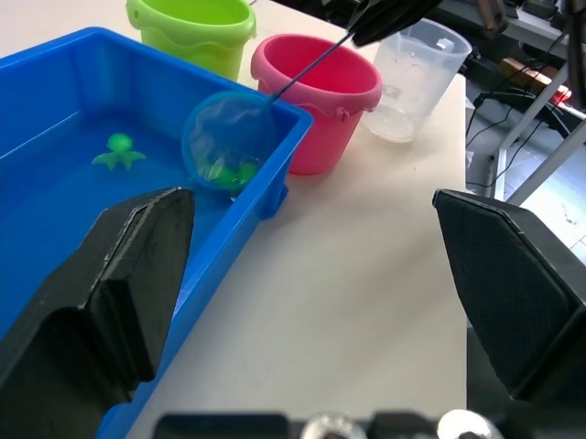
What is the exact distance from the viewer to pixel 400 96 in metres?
0.388

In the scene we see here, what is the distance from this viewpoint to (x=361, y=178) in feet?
1.195

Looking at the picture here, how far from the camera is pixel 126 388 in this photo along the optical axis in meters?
0.065

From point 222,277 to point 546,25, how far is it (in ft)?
3.449

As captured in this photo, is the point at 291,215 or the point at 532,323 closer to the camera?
the point at 532,323

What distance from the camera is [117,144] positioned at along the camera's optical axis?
0.905ft

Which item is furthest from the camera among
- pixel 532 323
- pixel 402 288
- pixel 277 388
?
pixel 402 288

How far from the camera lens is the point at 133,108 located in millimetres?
314

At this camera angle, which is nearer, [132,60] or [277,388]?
[277,388]

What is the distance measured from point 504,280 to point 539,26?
107.0cm

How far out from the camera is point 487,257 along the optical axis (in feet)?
0.243

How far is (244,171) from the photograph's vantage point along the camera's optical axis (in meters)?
0.274

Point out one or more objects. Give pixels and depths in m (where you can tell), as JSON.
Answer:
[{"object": "green fish", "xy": [231, 180], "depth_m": 0.273}, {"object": "clear cup", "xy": [416, 78]}]

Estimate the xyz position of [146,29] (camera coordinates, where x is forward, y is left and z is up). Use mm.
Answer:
(287, 115, 154)

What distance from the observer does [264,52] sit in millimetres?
304

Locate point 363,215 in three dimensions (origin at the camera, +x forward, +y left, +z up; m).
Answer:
(0.323, -0.065, 0.005)

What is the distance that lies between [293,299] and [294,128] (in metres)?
0.118

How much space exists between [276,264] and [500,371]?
194 millimetres
